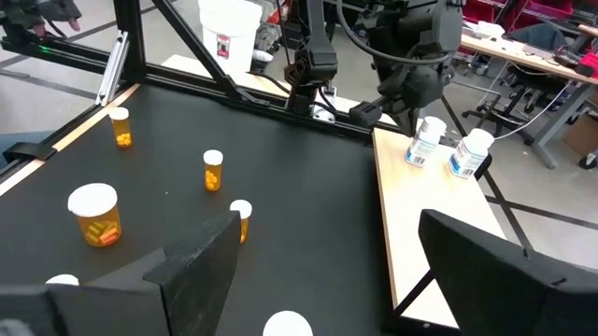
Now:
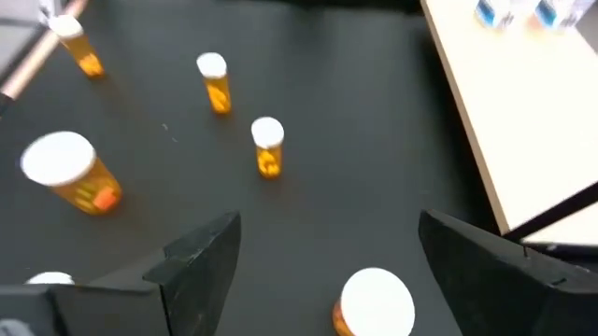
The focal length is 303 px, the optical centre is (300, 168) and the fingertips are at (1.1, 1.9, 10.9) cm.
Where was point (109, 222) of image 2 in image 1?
[106, 254]
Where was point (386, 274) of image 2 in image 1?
[297, 317]
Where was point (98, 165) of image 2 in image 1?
[114, 211]
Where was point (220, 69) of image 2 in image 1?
[217, 161]
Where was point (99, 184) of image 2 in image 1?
[108, 225]
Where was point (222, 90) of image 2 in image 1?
[216, 174]
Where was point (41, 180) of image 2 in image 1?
[76, 212]
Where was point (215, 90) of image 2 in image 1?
[210, 173]
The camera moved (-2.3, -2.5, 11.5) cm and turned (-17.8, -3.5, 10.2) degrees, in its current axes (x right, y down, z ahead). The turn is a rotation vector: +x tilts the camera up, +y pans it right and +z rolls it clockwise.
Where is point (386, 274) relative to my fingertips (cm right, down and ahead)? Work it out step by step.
Match in image 1: (297, 317)
Lens distortion: small
With the camera's turn undone = (297, 317) rotated by (17.8, 3.5, -10.2) degrees = (331, 210)
Shift in y = 210 − 274 = -64 px
Pixels from centre = 210 − 168 = 42 px
Depth = (focal length × move down − pixels from centre × move ahead) ÷ shift = (303 × (-2.5) − 42 × 11.5) ÷ (-64) = (-757.5 − 483) ÷ (-64) = -1240.5 ÷ (-64) = 19.4 cm
Right of the camera = (x − centre x) × depth ÷ focal length = (386 − 300) × 19.4 ÷ 303 = 5.5 cm
Down from the camera = (y − centre y) × depth ÷ focal length = (274 − 168) × 19.4 ÷ 303 = 6.8 cm
From the fingertips = (right, down, depth) − fingertips = (5.5, 6.8, 19.4) − (1.1, 1.9, 10.9) = (4.4, 4.9, 8.5) cm
Between the fingers? no
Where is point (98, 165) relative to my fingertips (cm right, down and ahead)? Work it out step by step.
Match in image 1: (114, 211)
Lens distortion: small
With the camera's turn undone = (114, 211) rotated by (17.8, 3.5, -10.2) degrees = (142, 146)
Shift in x = 142 − 98 = 44 px
Pixels from centre = 142 − 300 = -158 px
Depth = (focal length × move right − pixels from centre × move ahead) ÷ shift = (303 × (-2.3) − (-158) × 11.5) ÷ 44 = (-696.9 − (-1817)) ÷ 44 = 1120.1 ÷ 44 = 25.5 cm
Right of the camera ≈ -17.2 cm
Down from the camera ≈ -0.3 cm
From the fingertips = (right, down, depth) − fingertips = (-17.2, -0.3, 25.5) − (1.1, 1.9, 10.9) = (-18.3, -2.2, 14.6) cm
Between the fingers? no
